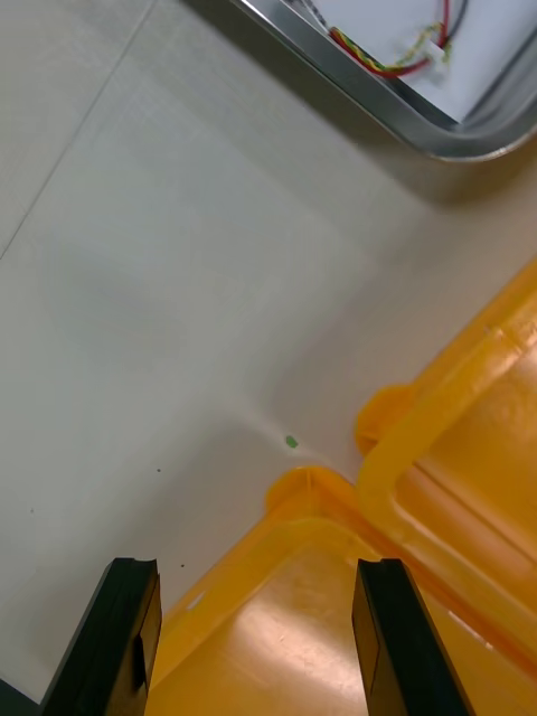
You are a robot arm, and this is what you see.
Prompt: Depth of the point at (497,209) from the viewer?
Response: Approx. 21.5 cm.

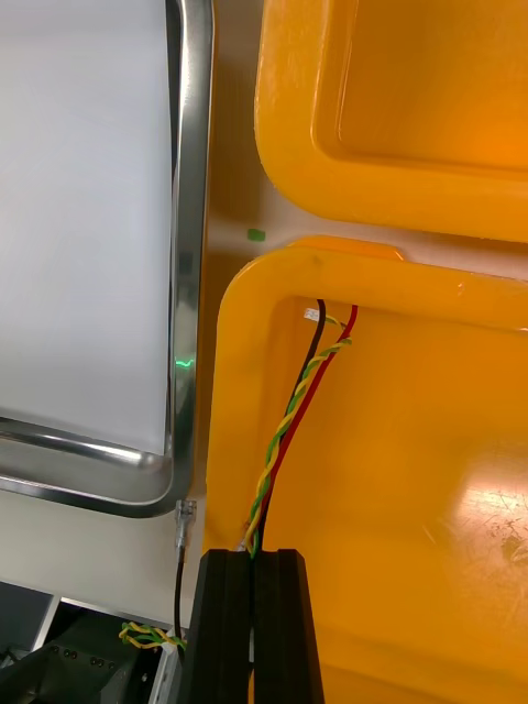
Prompt: Depth of the point at (428,551) from the viewer?
Response: Approx. 23.8 cm.

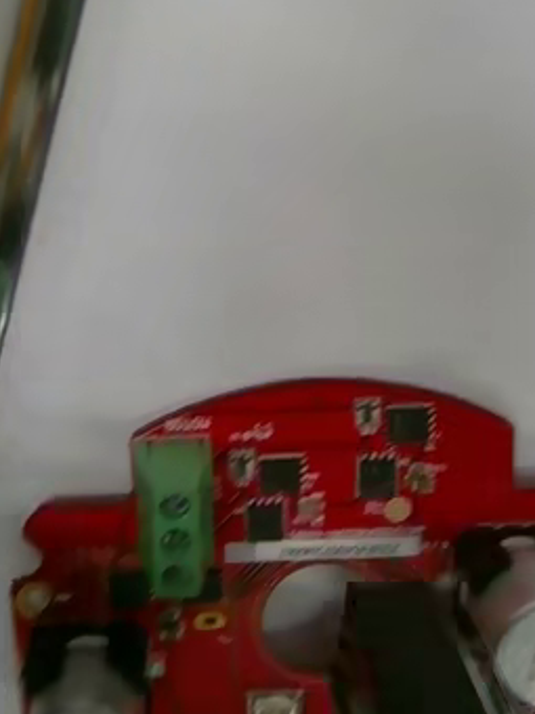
Prompt: Depth of the point at (93,662) from the viewer?
Response: Approx. 12.1 cm.

